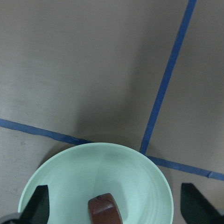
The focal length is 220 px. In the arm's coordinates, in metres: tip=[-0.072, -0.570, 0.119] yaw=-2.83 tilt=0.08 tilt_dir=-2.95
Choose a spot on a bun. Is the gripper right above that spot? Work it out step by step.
Bun: pixel (104, 211)
Going straight down, the gripper lands at: (100, 149)
Offset right in the picture ≈ 0.002 m
Offset up in the picture ≈ -0.069 m
Picture right, in the arm's axes = (cos(yaw), sin(yaw)) = (cos(-2.83), sin(-2.83)) = (-0.952, -0.307)
Picture up, in the arm's axes = (-sin(yaw), cos(yaw)) = (0.307, -0.952)
Move = offset right · picture right + offset up · picture up = 0.002 · (-0.952, -0.307) + (-0.069) · (0.307, -0.952) = (-0.023, 0.065) m
Goal = tip + move = (-0.072, -0.570) + (-0.023, 0.065) = (-0.095, -0.505) m
Distance to move = √((-0.023)² + 0.065²) = 0.069 m
Lined up (within 0.02 m)? 0.069 ≥ 0.02, so no
